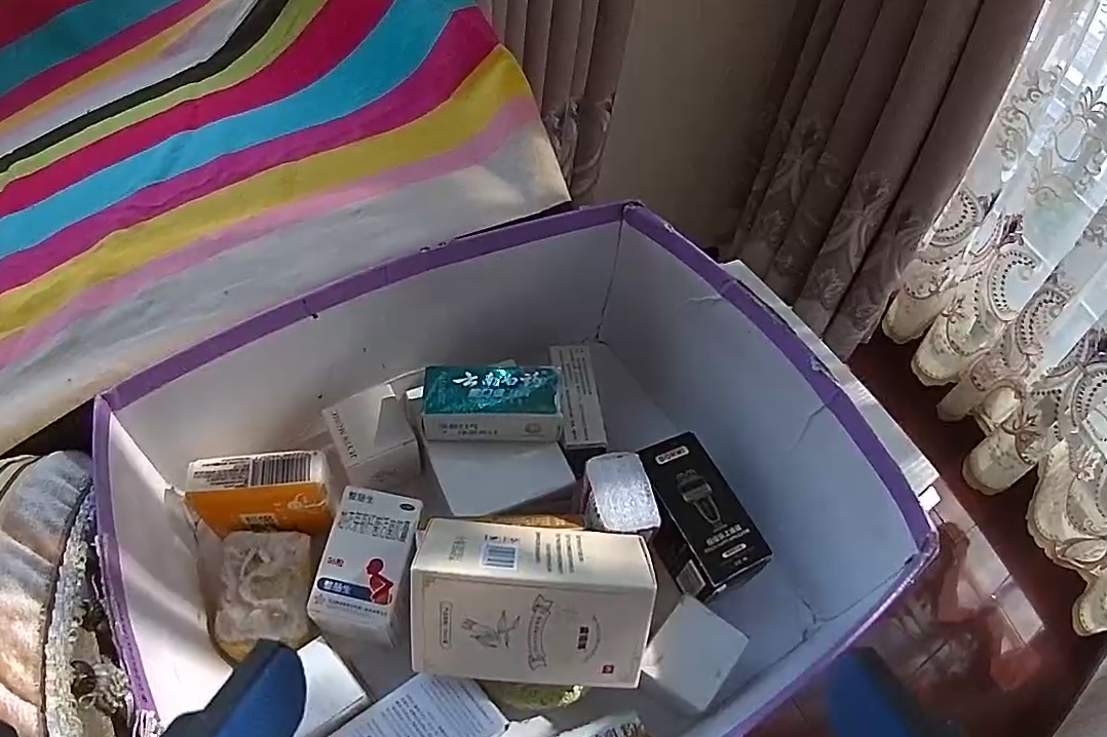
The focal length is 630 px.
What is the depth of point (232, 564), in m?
0.281
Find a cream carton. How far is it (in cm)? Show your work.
Pixel: (533, 603)
Edges: (410, 595), (653, 613)
Size in the image = sqrt((653 - 410)^2 + (613 - 595)^2) = 244 px
True size ≈ 9.6 cm
Distance = focal length * true size / size in the image = 630 * 9.6 / 244 = 24.8 cm
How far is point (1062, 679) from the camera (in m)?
0.822
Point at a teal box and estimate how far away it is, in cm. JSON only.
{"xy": [492, 397], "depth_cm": 31.5}
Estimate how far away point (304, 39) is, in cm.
39.3
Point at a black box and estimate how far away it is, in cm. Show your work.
Pixel: (709, 511)
Edges: (646, 449), (734, 582)
Size in the image = sqrt((734 - 646)^2 + (582 - 449)^2) = 159 px
True size ≈ 8.3 cm
Distance = focal length * true size / size in the image = 630 * 8.3 / 159 = 32.9 cm
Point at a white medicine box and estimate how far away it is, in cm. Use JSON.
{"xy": [364, 578], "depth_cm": 27.7}
